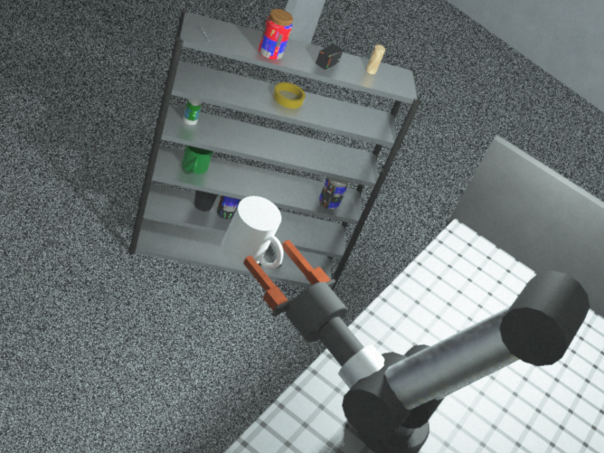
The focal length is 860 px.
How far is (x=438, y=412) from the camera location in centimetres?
150.4

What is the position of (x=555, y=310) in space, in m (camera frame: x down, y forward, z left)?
(0.110, 1.118, -0.331)

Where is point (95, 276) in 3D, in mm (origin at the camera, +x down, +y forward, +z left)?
(154, 2687, 639)

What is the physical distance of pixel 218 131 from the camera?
8.420 feet

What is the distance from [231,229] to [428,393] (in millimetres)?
418

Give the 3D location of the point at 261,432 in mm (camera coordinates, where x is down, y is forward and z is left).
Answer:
(327, 1373, 64)

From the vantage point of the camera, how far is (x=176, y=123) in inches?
99.90

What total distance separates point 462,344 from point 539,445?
1.411 ft

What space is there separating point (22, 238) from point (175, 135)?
62.9 centimetres

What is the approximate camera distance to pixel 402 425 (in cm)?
135.1

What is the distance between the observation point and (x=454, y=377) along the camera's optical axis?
3.989 ft

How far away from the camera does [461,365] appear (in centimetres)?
120.4

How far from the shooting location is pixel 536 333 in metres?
1.129

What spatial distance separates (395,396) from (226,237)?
390mm

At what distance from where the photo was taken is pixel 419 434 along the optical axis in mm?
1414

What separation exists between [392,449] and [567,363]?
0.494 metres

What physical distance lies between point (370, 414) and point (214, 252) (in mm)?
1670

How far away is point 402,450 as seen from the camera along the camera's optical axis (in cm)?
138.5
